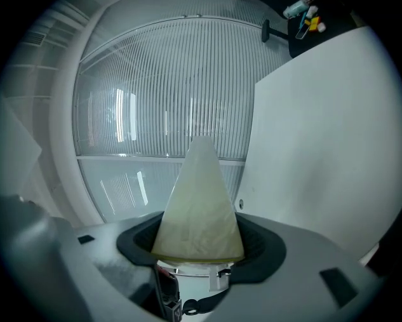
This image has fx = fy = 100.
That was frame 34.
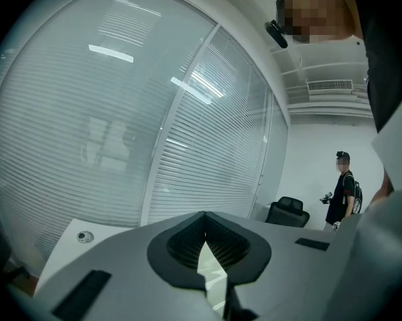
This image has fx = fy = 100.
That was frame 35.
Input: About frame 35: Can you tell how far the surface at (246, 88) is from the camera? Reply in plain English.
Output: The photo places the surface at (246, 88) at a depth of 0.730 metres.
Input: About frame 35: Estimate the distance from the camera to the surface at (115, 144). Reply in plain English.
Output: The surface at (115, 144) sits 0.322 metres from the camera.
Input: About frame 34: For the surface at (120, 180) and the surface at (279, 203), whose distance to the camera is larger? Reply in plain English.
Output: Comparing the surface at (120, 180) with the surface at (279, 203), the object at greater depth is the surface at (120, 180).
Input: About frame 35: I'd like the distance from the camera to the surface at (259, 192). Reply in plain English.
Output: The distance between the camera and the surface at (259, 192) comes out to 1.049 metres.
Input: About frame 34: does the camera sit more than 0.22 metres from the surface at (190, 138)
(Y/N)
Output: Y
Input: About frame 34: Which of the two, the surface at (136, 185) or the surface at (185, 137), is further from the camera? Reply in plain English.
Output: Between the surface at (136, 185) and the surface at (185, 137), the greater distance from the camera belongs to the surface at (136, 185).
